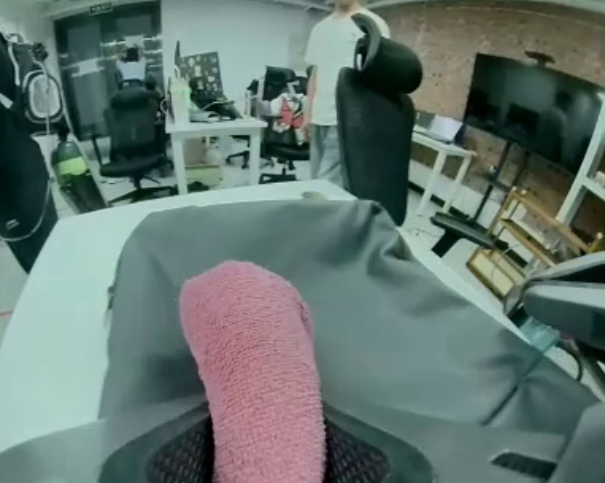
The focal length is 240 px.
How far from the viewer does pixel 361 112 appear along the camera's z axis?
521 mm

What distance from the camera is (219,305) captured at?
8.1 cm

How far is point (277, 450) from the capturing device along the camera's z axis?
0.057 meters

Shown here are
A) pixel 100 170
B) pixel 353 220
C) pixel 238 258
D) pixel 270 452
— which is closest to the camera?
pixel 270 452

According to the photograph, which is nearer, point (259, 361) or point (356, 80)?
point (259, 361)

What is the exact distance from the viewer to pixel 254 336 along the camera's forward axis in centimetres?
7.5

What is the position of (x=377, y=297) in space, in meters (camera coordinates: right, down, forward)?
(0.070, 0.051, 0.218)

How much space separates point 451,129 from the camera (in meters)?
2.415

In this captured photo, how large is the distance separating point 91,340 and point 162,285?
137mm

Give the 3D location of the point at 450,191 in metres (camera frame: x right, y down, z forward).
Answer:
(1.713, -0.602, 2.671)

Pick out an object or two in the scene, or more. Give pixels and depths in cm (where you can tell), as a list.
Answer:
- cloth (253, 386)
- backpack (412, 313): 20.5 cm

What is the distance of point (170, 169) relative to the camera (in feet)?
7.651

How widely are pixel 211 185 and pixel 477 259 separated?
2576 mm

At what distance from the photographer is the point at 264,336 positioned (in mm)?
76

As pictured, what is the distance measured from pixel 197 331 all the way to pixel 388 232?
24.4 cm

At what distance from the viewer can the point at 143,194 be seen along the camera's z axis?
1885 millimetres

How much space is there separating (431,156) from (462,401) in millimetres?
3420

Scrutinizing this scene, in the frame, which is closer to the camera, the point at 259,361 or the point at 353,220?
the point at 259,361
